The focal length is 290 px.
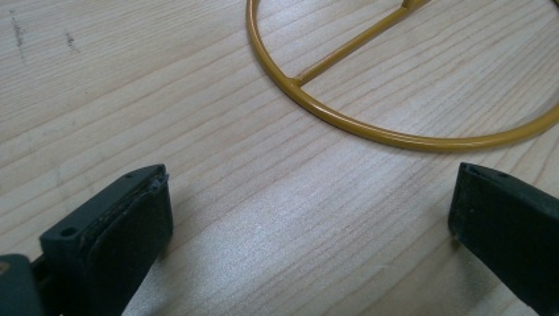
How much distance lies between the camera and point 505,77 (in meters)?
0.147

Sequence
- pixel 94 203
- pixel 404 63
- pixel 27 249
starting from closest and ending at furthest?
pixel 94 203 < pixel 27 249 < pixel 404 63

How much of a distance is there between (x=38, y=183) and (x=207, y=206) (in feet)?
0.249

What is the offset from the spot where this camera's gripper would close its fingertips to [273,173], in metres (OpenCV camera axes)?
(-0.013, 0.000, 0.012)

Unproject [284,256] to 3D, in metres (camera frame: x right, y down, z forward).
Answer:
(0.002, 0.038, 0.108)

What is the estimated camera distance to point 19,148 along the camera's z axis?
0.132 metres

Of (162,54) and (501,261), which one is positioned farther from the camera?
(162,54)

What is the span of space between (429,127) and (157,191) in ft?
0.394

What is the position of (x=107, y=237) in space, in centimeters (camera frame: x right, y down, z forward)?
(-3.6, 1.7, 6.0)

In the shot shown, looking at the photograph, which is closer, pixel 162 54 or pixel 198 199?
pixel 198 199

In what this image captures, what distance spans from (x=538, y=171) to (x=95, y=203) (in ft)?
0.542

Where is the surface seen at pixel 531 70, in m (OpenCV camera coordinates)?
(0.134, -0.046, 0.149)

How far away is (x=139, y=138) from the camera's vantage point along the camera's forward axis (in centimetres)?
13.3

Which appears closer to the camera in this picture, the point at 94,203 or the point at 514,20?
the point at 94,203

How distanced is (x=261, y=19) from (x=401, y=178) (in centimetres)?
12.0

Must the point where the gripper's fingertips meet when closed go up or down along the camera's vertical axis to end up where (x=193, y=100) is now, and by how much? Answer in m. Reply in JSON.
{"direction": "up", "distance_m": 0.035}

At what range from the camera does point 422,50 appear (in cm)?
15.6

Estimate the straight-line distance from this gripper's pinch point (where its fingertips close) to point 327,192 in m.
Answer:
0.015

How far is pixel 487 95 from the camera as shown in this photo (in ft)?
0.465

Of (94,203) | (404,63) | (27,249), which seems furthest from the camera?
(404,63)

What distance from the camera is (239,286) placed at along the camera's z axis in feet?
0.340

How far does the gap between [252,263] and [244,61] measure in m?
0.104

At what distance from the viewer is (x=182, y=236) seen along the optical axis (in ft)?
0.368

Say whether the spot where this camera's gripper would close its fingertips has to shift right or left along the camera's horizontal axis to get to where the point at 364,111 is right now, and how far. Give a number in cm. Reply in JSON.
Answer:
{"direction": "right", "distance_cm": 3.1}

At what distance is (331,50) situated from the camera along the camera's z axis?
0.156 meters

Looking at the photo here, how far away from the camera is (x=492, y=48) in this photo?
0.157 metres

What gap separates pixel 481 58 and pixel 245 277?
16.4cm
